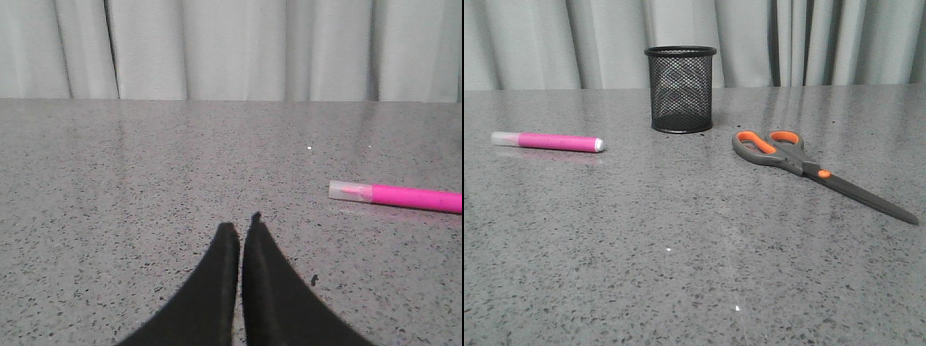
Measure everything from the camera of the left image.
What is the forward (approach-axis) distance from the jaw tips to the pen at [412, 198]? It's 0.187 m.
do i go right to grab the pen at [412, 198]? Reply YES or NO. YES
